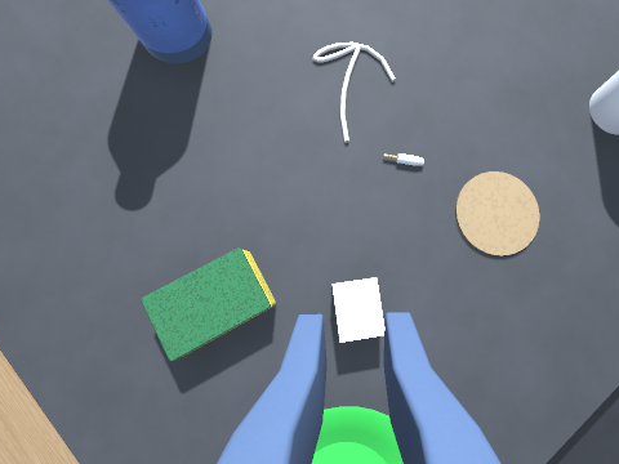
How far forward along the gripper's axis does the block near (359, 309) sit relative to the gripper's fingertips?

Roughly 0.130m ahead of the tips.

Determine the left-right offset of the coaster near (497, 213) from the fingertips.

It comes to 0.145m to the right.

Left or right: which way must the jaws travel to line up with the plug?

Right for the plug.

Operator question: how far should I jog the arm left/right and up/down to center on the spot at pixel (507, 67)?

I'd say 0.171m to the right and 0.078m up.

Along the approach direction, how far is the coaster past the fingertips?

Around 0.214m to go.

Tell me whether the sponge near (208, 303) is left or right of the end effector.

I'd say left.

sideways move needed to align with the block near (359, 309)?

Roughly 0.006m to the right for the block near (359, 309).

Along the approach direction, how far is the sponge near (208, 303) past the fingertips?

0.128m ahead.

